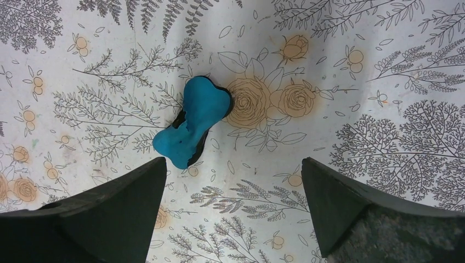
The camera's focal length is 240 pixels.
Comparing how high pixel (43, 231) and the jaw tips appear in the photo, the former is lower.
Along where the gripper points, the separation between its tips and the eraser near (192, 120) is 4.0 cm.
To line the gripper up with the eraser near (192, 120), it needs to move 3.1 cm left.
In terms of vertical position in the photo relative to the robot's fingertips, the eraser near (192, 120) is further up.
